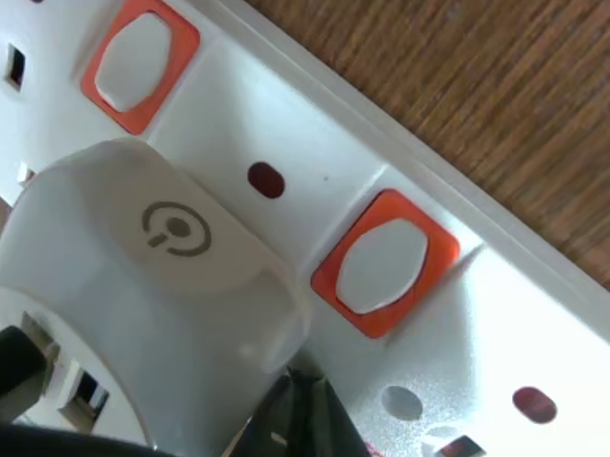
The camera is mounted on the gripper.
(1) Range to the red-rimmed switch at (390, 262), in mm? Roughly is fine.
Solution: 81
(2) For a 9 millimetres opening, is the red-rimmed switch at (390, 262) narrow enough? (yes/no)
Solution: no
